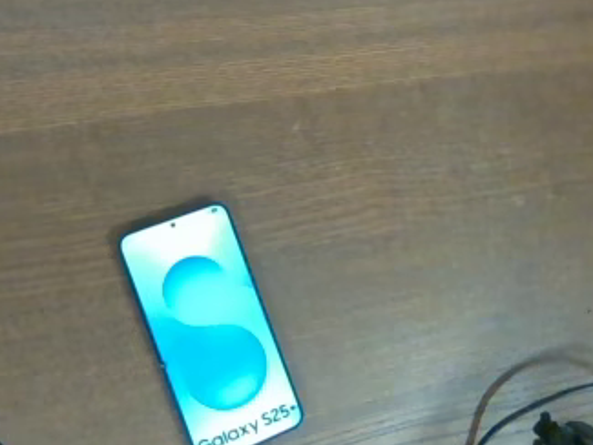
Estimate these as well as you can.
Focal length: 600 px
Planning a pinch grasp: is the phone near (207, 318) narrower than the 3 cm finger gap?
no

